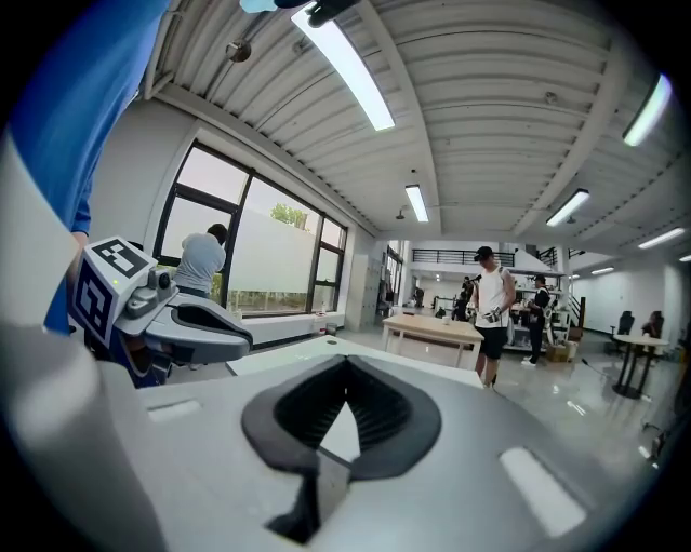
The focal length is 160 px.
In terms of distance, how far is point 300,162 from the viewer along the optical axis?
7.371 ft

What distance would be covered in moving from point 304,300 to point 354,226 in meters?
2.180

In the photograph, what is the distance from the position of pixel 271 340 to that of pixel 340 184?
2.961m

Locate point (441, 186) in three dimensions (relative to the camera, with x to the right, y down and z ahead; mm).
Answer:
(1613, -1509, 2289)

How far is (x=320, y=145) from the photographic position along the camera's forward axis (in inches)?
73.33

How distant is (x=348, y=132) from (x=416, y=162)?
3.385ft

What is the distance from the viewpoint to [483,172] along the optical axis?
65.66 inches

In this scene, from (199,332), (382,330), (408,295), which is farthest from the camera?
(408,295)

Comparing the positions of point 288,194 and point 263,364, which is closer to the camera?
point 263,364

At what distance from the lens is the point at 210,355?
0.117 metres

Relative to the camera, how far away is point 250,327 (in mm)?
2060

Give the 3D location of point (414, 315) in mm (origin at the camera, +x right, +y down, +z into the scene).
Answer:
(974, 566, 2156)

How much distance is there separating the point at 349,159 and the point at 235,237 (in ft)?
6.465

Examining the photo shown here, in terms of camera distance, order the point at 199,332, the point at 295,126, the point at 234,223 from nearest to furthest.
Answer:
the point at 199,332, the point at 295,126, the point at 234,223

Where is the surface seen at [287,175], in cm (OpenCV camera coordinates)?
(-91.9, -157.9, 223.9)

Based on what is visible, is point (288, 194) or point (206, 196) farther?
point (288, 194)

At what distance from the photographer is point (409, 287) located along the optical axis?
5.084 m

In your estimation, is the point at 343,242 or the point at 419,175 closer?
the point at 419,175

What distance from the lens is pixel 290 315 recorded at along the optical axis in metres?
2.886

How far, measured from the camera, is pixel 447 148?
1517mm

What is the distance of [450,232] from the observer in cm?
375.4

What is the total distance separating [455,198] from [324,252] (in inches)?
113.54

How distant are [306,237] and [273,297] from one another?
1.337 meters
